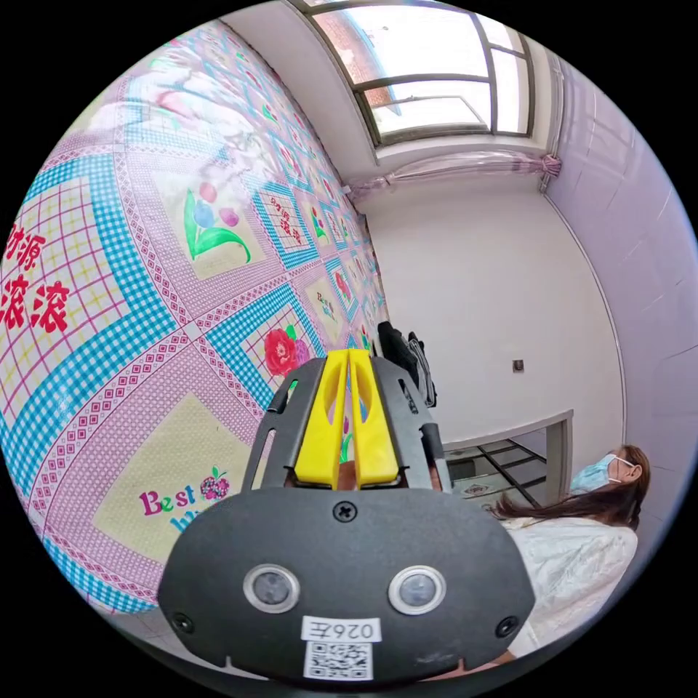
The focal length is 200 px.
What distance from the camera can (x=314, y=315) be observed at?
1.444 ft

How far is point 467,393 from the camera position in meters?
1.192

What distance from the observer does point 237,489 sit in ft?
0.559

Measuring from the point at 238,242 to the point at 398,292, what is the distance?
1.298 metres

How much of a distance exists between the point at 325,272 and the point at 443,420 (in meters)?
1.150

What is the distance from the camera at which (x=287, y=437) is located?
72 mm

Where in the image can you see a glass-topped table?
(211, 313)

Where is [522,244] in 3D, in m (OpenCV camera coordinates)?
(1.310, -0.858, 1.123)

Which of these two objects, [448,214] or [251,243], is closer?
[251,243]

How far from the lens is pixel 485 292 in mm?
1203

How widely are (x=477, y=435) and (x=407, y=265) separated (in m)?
1.284

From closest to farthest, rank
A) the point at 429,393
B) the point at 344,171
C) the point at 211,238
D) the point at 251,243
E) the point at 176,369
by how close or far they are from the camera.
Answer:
the point at 176,369
the point at 211,238
the point at 251,243
the point at 429,393
the point at 344,171

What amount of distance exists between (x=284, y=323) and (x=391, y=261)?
136.1cm

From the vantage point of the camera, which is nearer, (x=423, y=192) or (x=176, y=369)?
(x=176, y=369)

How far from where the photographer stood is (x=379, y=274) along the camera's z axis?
1.468 meters

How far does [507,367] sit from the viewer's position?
1.120 meters

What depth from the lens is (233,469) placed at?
17.5 centimetres

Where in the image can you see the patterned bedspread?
[145, 305]

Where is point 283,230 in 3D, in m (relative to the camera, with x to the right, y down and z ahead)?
(-0.152, -0.268, 0.380)
